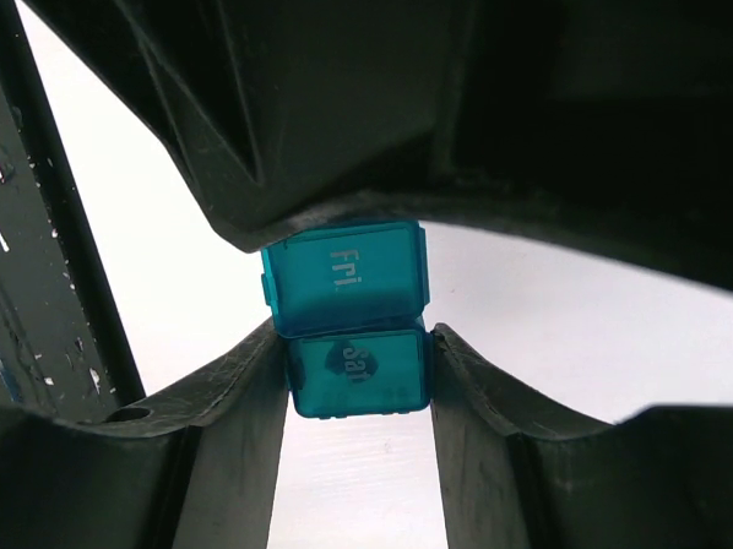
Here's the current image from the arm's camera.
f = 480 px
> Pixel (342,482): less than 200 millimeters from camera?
nope
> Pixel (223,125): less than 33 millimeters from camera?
nope
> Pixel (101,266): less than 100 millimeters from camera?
nope
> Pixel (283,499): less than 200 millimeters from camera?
nope
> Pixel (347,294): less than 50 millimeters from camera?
nope
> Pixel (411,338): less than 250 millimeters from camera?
yep
